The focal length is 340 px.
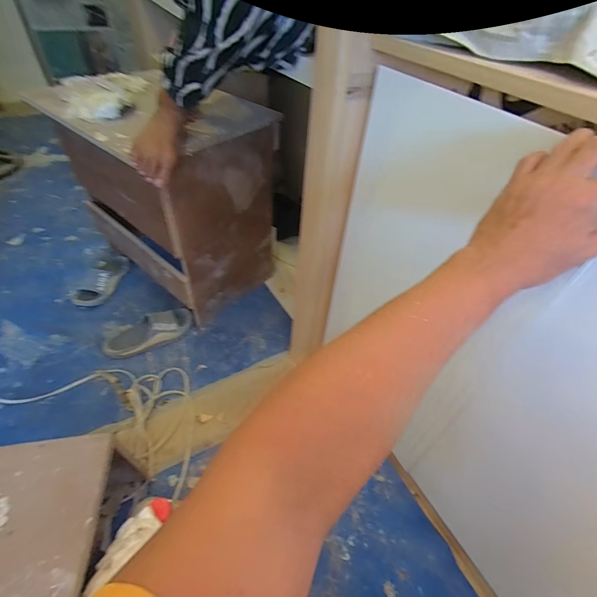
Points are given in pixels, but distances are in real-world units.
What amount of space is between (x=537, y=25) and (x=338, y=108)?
0.897ft

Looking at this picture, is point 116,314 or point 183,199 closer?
point 183,199

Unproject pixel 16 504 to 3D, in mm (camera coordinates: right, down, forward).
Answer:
(-468, 343, 558)

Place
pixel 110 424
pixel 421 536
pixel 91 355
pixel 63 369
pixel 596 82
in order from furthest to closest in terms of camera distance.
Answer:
1. pixel 91 355
2. pixel 63 369
3. pixel 110 424
4. pixel 421 536
5. pixel 596 82

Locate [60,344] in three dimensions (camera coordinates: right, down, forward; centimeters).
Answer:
(-75.8, 14.5, 106.7)

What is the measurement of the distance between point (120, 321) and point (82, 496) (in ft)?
2.116

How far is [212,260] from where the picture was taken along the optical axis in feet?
3.412

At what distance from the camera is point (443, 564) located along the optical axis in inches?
29.36

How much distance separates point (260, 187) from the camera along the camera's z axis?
1.013 metres

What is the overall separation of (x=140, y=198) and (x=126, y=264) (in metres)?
0.404

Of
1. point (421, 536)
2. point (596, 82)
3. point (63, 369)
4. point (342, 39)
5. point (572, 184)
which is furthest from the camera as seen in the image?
point (63, 369)

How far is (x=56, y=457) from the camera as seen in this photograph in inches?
23.57

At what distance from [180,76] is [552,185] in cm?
68.9

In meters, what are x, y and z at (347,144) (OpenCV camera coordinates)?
(0.087, -0.275, 0.599)

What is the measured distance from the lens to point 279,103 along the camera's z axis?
1.504 meters

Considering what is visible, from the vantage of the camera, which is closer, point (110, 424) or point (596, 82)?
point (596, 82)

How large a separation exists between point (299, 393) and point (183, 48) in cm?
68.7

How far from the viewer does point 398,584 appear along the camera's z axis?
0.710m

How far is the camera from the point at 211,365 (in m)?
1.061

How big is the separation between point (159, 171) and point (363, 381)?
2.248 ft

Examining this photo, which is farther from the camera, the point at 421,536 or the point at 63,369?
the point at 63,369

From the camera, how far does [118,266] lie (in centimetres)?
128.1

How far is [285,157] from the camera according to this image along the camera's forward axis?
145.8 cm
